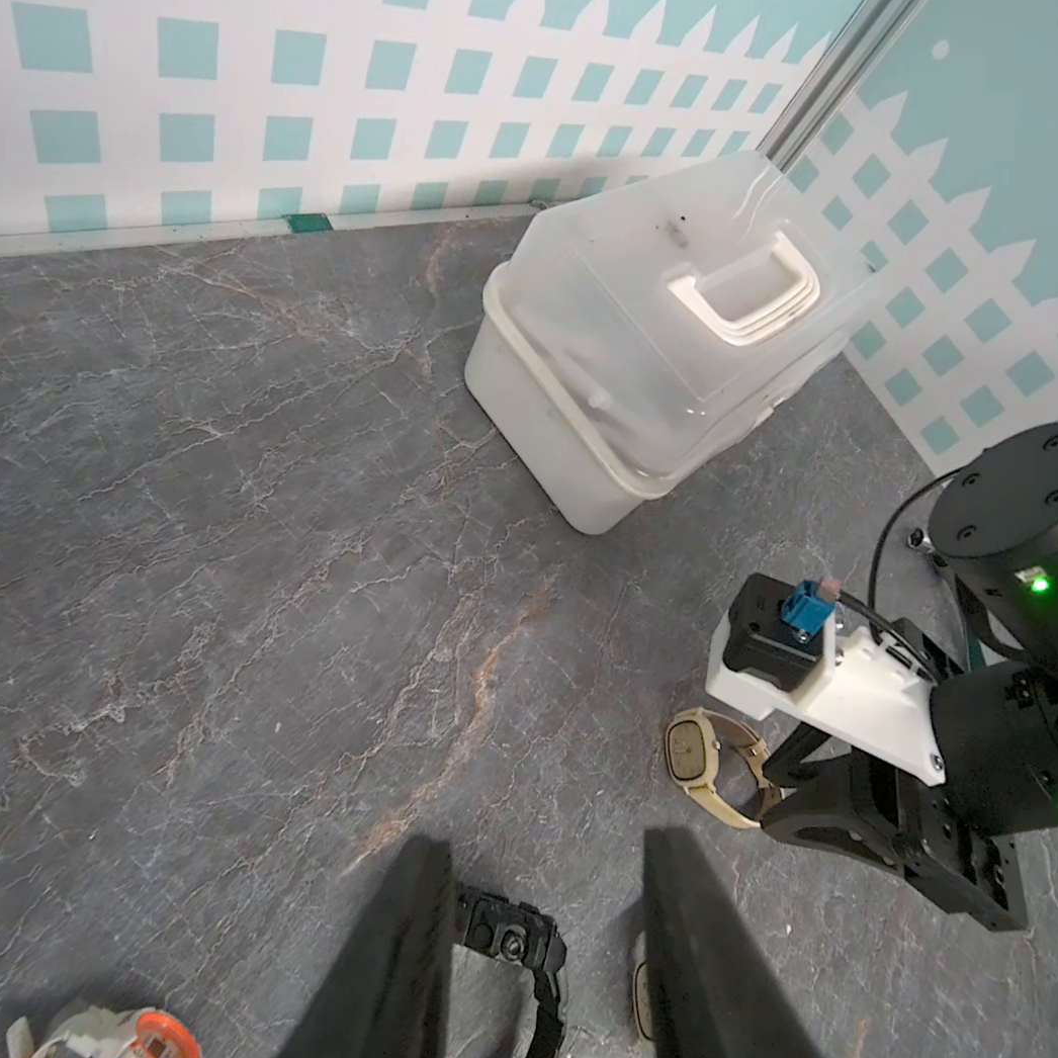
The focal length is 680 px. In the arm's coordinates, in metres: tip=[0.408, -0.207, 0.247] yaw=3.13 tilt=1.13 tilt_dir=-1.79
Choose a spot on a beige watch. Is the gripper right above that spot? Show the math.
Beige watch: pixel (694, 733)
Going straight down, the gripper lands at: (306, 957)
Error right in the image ≈ 0.184 m
Error up in the image ≈ 0.098 m
Image right, in the arm's axes = (cos(yaw), sin(yaw)) = (cos(3.13), sin(3.13)) = (-1.000, 0.012)
Image up, in the arm's axes = (-sin(yaw), cos(yaw)) = (-0.012, -1.000)
Move = error right · image right + error up · image up = 0.184 · (-1.000, 0.012) + 0.098 · (-0.012, -1.000) = (-0.185, -0.096) m
Target = tip + move = (0.408, -0.207) + (-0.185, -0.096) = (0.223, -0.303) m
Length of the move = √((-0.185)² + (-0.096)²) = 0.208 m
Lined up (within 0.02 m)? 0.208 ≥ 0.02, so no
